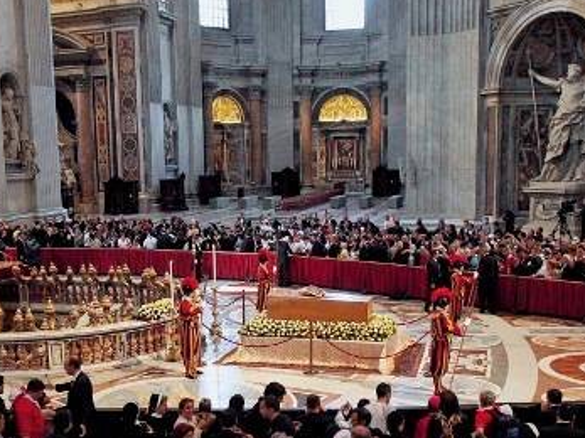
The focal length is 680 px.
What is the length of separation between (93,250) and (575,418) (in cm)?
1420

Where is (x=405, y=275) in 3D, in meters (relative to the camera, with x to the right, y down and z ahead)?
(2.44, 1.21, 14.67)

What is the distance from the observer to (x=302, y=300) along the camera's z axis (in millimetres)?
10852

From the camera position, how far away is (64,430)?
560 centimetres

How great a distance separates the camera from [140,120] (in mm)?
28228

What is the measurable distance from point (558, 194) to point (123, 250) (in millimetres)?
11519

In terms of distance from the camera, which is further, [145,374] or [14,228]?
[14,228]

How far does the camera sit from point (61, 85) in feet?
97.3

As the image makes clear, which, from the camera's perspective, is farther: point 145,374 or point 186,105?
point 186,105

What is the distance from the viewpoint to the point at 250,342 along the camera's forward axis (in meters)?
10.6

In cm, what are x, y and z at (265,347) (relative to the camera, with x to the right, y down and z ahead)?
(-41, 197, 1048)

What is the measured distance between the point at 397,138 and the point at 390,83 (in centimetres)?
283

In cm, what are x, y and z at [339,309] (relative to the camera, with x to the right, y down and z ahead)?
(73, 139, 1058)

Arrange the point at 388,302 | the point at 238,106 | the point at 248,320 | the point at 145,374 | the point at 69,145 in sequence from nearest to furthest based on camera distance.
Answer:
the point at 145,374
the point at 248,320
the point at 388,302
the point at 69,145
the point at 238,106

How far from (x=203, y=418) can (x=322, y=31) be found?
32578mm

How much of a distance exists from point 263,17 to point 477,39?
17.6m

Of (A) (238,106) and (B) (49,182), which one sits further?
(A) (238,106)

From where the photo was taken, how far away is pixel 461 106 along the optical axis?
68.6 ft

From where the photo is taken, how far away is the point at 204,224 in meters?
26.0

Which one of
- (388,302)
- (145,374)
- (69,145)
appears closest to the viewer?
(145,374)

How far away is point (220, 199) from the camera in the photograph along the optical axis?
32086mm

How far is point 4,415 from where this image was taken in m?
5.94

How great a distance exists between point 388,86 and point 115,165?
14376mm
